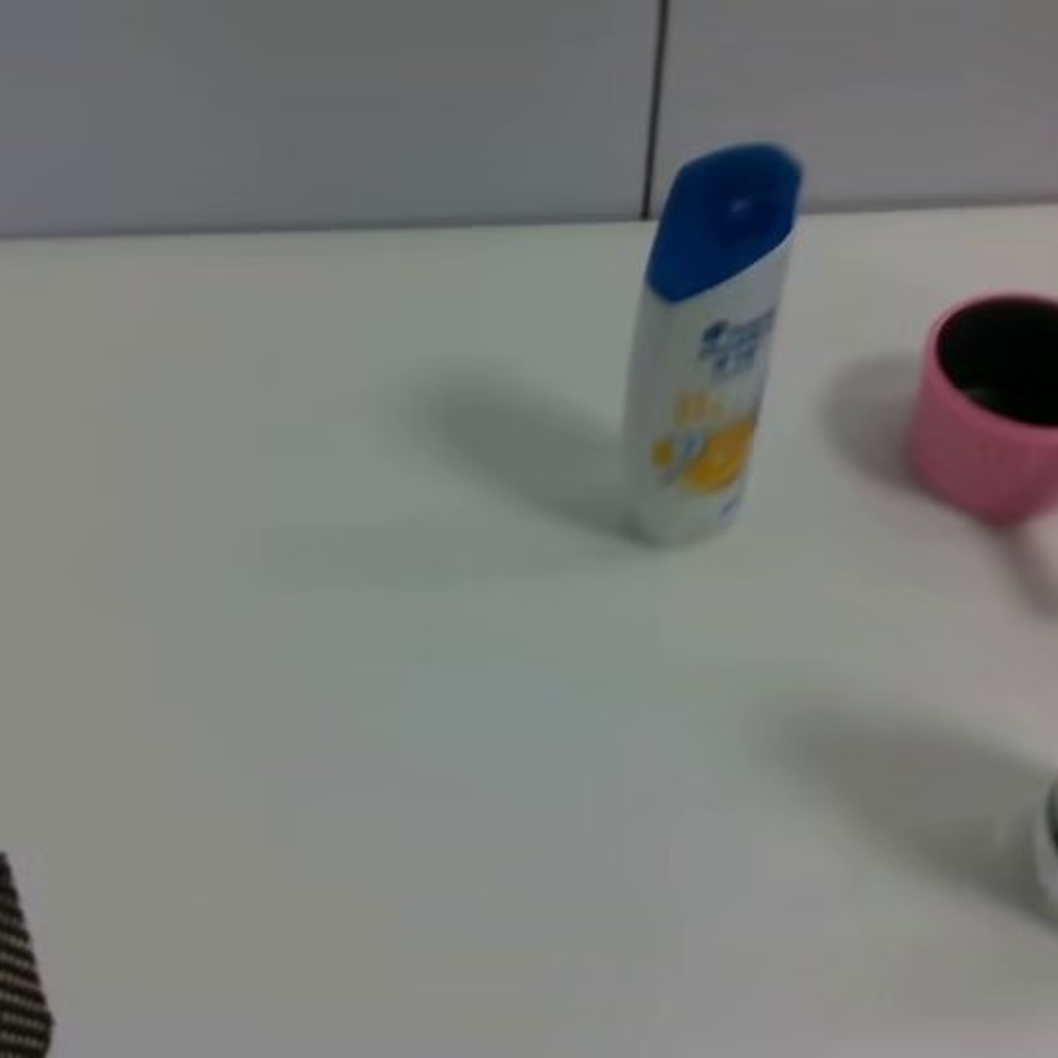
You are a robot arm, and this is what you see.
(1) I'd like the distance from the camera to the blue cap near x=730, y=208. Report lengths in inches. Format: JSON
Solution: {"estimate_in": 17.1}
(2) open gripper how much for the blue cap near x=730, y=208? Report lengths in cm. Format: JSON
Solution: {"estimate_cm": 5.4}
